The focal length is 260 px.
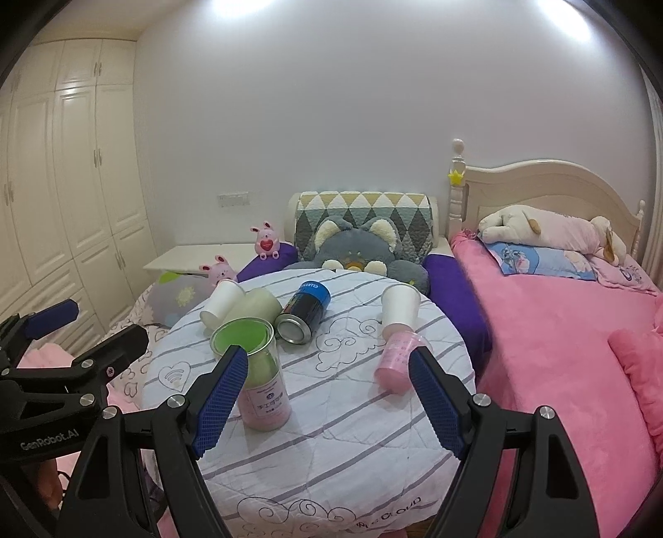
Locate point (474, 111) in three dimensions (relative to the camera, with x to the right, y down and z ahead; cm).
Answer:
(71.6, -83.8, 87.7)

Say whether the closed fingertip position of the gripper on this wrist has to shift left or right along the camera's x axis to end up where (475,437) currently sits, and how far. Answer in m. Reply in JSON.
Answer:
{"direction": "right", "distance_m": 0.042}

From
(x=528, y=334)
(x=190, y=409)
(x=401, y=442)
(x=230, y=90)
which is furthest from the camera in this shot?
(x=230, y=90)

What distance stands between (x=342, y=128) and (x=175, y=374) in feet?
4.06

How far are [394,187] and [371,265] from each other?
0.49 metres

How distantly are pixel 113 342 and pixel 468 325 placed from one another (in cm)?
74.0

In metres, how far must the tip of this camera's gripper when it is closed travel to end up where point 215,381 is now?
0.06

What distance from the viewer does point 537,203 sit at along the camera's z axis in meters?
0.96

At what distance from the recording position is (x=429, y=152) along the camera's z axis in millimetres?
1057

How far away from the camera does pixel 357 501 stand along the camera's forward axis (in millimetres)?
185

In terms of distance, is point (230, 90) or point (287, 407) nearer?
point (287, 407)

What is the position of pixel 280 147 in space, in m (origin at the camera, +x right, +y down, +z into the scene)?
(-0.251, -0.736, 1.223)

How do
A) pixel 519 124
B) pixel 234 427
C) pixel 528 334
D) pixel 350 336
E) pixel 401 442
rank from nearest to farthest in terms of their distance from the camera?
pixel 401 442
pixel 234 427
pixel 350 336
pixel 528 334
pixel 519 124

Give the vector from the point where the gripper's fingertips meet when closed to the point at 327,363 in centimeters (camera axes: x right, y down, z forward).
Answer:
(0.0, 8.3, 24.0)

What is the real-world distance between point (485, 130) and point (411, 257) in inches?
30.54

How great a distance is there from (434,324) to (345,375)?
0.19 meters

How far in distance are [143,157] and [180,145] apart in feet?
1.46

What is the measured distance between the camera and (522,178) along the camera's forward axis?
934 mm

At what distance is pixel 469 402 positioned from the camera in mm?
70

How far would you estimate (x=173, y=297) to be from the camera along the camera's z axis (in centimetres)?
113.6

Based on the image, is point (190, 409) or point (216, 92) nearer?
point (190, 409)

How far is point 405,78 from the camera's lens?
2.901ft

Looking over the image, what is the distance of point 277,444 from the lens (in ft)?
0.83

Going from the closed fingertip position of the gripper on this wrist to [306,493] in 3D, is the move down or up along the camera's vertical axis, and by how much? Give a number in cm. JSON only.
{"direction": "down", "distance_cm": 17.9}

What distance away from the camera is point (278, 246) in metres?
1.11

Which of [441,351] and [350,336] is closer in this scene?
[441,351]

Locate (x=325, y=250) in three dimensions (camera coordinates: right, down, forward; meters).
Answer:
(-0.008, -0.140, 1.080)
